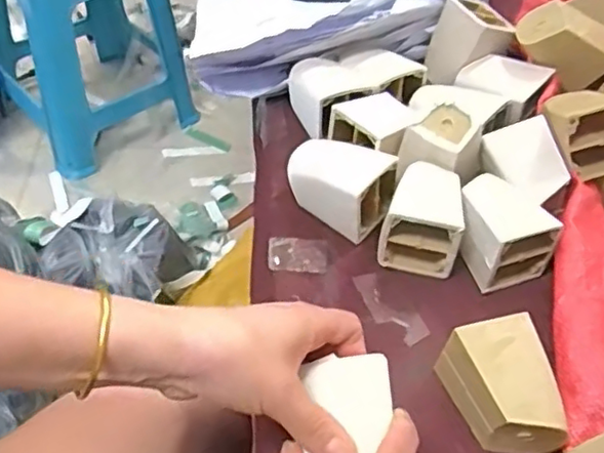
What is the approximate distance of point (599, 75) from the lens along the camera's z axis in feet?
1.943

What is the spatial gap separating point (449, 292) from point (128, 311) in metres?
0.262

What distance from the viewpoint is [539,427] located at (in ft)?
1.257

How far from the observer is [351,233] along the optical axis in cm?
51.9

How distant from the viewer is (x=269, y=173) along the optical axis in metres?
0.571

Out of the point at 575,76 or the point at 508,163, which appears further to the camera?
the point at 575,76

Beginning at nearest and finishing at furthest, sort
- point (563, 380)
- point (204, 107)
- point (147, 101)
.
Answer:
point (563, 380) < point (147, 101) < point (204, 107)

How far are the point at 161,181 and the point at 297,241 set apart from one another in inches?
41.24

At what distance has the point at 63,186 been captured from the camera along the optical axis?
4.803 feet

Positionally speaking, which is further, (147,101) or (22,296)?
(147,101)

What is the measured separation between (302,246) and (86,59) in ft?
4.731

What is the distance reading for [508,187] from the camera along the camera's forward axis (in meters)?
0.509

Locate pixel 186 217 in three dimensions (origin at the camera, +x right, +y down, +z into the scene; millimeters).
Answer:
(-257, -19, 1456)

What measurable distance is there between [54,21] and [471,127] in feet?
3.586

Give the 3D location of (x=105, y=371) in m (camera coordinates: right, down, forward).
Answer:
(-0.098, 0.072, 0.327)

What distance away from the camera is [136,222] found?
3.962 feet

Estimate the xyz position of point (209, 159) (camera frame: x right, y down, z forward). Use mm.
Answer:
(-226, -165, 1607)

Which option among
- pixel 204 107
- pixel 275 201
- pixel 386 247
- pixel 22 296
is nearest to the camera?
pixel 22 296

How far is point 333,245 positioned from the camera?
52.6 centimetres

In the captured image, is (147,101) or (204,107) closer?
(147,101)

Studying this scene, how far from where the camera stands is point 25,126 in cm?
166.5

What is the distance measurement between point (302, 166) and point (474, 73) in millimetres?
203

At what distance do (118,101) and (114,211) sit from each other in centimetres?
41.1
